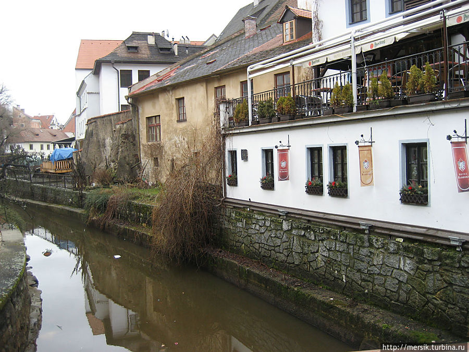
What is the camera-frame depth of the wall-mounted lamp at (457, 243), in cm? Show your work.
Edges: (448, 237), (465, 243)
Physical span across the line of sight ≈ 27.6 cm
Span in pixels = √((465 − 448)² + (243 − 237)²) = 18 px
Focal length ≈ 420 px
Depth = focal length × physical span ÷ span in pixels = 420 × 27.6 ÷ 18 = 644.0 cm
